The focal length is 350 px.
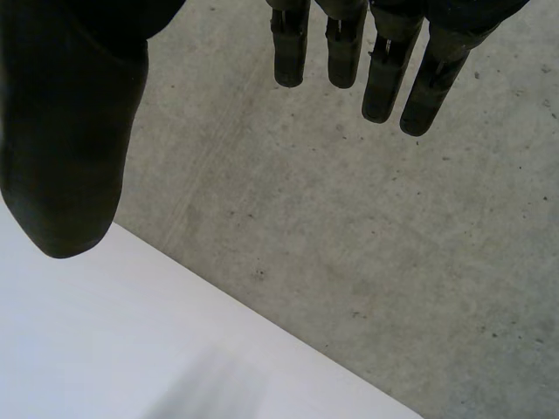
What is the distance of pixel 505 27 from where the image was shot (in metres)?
0.580

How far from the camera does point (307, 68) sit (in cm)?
64.9

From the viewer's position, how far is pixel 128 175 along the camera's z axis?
0.731 m

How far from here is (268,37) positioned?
657 mm

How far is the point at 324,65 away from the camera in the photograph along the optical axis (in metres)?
0.643
